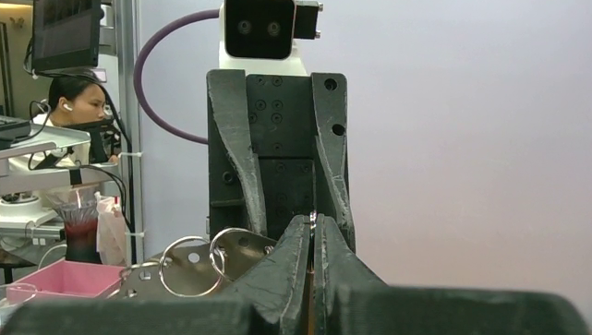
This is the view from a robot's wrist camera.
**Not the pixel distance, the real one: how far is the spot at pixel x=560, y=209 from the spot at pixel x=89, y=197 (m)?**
The distance separating the spot at pixel x=560, y=209 and the spot at pixel x=89, y=197 is roughly 1.042 m.

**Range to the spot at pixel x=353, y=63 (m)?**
The spot at pixel x=353, y=63 is at a depth of 0.748 m.

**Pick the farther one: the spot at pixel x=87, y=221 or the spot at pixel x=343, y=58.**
From the camera's viewpoint, the farther of the spot at pixel x=87, y=221 and the spot at pixel x=343, y=58 is the spot at pixel x=87, y=221.

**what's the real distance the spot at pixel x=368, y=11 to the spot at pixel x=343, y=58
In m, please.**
A straight line from the spot at pixel x=368, y=11 to the spot at pixel x=343, y=58 would be 0.095 m long.

